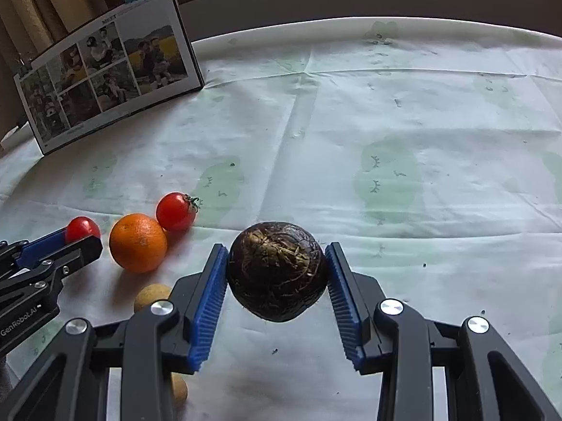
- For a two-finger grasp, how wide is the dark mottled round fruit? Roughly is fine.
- 4 centimetres.
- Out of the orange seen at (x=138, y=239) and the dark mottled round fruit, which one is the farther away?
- The orange.
